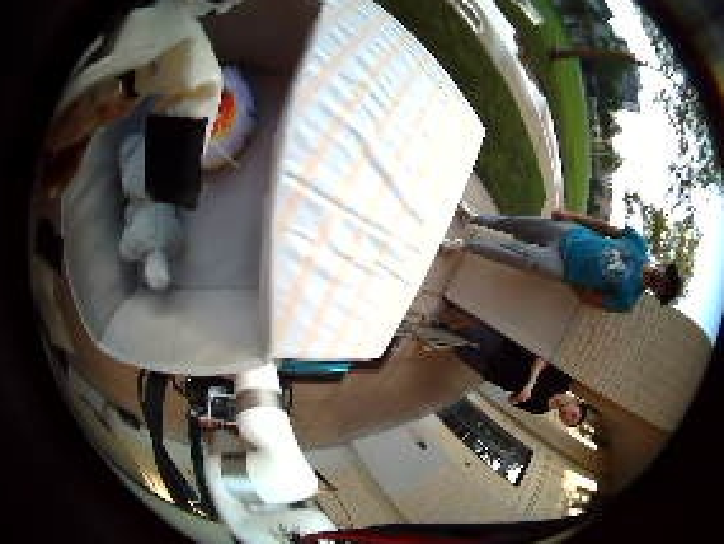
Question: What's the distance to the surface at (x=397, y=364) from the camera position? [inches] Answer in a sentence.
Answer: The estimated depth of the surface at (x=397, y=364) from the camera is 76.8 in.

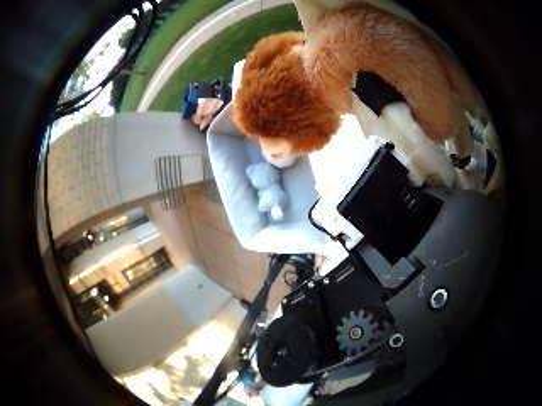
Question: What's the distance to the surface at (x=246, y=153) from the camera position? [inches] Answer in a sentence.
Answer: The estimated depth of the surface at (x=246, y=153) from the camera is 16.2 in.

